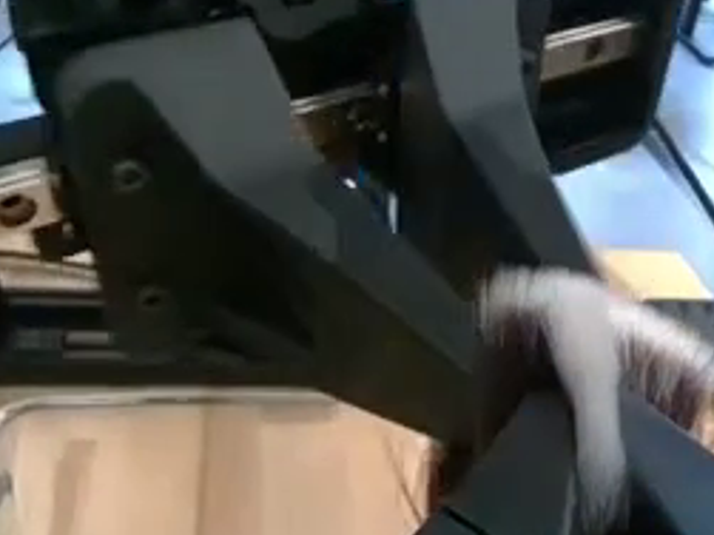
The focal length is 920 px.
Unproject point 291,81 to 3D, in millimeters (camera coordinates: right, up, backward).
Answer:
(-11, 33, -171)

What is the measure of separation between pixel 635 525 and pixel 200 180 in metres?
0.083

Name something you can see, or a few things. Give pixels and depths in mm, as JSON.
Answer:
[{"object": "tuft", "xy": [578, 382], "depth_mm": 96}]

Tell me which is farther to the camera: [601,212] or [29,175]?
[601,212]

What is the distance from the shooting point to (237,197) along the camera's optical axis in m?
0.134

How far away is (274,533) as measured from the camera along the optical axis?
0.477 meters

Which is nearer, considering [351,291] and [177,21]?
[351,291]

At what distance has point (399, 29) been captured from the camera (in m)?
0.171

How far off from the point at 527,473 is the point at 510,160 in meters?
0.073

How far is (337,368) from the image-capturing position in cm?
14.2

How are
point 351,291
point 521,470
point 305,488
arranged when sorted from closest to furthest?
point 521,470 → point 351,291 → point 305,488

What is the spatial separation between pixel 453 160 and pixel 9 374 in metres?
0.461

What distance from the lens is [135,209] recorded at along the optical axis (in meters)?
0.146

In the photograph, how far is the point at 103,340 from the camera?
0.572 metres

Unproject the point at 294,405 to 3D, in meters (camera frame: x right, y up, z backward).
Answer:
(-0.035, -0.082, -0.564)

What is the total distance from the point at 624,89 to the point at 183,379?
414mm

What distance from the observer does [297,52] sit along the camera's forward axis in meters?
0.168

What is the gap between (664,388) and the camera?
104 mm
